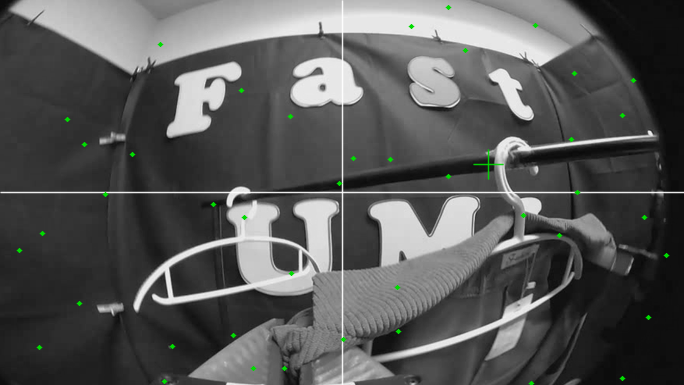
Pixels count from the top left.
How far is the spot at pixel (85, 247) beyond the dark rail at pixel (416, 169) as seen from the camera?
Compared with the dark rail at pixel (416, 169), the spot at pixel (85, 247) is farther from the lens by 0.249 m.

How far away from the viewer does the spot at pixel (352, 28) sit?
The spot at pixel (352, 28) sits 0.890 m from the camera.

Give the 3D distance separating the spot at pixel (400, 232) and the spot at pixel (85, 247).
Taking depth into account, the spot at pixel (400, 232) and the spot at pixel (85, 247) are 1.043 m apart.

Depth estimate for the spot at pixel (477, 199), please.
The estimated depth of the spot at pixel (477, 199) from the camera is 0.699 m.

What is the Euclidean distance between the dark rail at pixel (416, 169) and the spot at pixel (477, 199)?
Straight-line distance, the dark rail at pixel (416, 169) to the spot at pixel (477, 199): 0.590 m.

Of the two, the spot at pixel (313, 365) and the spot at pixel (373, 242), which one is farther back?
Between the spot at pixel (373, 242) and the spot at pixel (313, 365), the one that lies farther from the camera is the spot at pixel (373, 242).

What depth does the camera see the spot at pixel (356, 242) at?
From the lens, the spot at pixel (356, 242) is about 0.687 m away.

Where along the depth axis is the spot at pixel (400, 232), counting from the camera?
The estimated depth of the spot at pixel (400, 232) from the camera is 0.694 m.

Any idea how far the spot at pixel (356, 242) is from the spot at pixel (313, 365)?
The distance separating the spot at pixel (356, 242) and the spot at pixel (313, 365) is roughly 0.610 m.

